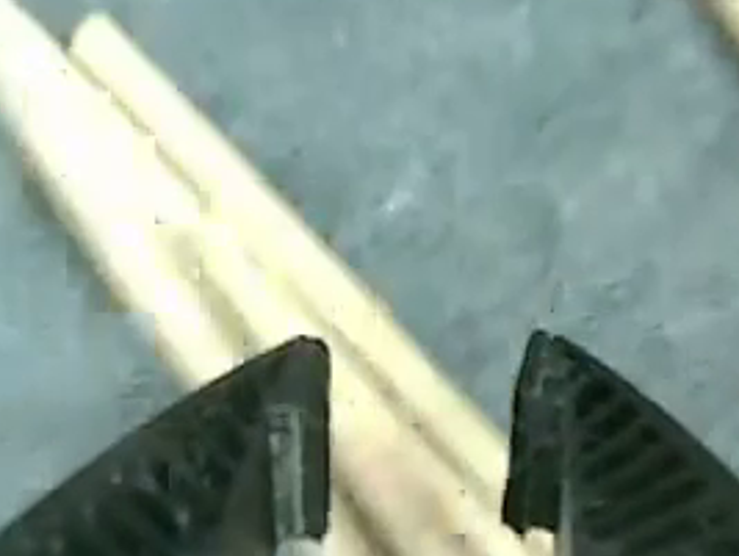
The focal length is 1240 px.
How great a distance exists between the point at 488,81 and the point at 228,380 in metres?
0.048

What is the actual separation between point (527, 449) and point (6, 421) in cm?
7.2

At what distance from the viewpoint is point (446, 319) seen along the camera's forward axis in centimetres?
15.2

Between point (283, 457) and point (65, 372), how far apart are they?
0.048 meters

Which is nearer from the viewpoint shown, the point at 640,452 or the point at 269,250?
the point at 640,452

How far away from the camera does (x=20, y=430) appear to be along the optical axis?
0.155 m

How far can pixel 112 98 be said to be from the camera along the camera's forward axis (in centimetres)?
14.1

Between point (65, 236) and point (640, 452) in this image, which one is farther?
point (65, 236)

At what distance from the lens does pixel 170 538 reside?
99mm

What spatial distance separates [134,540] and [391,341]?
2.27 inches

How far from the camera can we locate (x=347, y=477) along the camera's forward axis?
15.7 centimetres

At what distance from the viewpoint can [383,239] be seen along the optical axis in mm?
148

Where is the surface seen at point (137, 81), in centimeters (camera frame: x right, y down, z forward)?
(-2.6, -2.2, 14.1)

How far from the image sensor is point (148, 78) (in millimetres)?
141

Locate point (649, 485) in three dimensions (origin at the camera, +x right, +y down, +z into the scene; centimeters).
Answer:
(2.3, 1.7, 10.4)

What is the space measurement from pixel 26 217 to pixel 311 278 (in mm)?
34

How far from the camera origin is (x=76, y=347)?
0.152m

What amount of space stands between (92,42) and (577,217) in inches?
2.35

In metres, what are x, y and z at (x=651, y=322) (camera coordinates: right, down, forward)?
(0.034, 0.005, 0.152)

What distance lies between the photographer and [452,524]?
0.160 m
